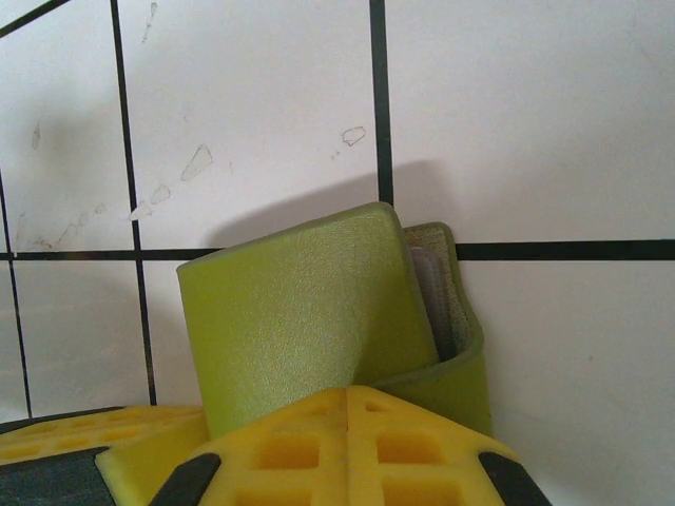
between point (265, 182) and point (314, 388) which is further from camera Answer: point (265, 182)
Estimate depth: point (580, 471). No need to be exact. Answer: around 0.09 m
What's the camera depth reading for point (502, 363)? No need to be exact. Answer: around 0.09 m
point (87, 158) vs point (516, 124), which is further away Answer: point (87, 158)
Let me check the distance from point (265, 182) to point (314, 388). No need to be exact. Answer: around 0.06 m
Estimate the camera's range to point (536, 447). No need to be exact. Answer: around 0.09 m
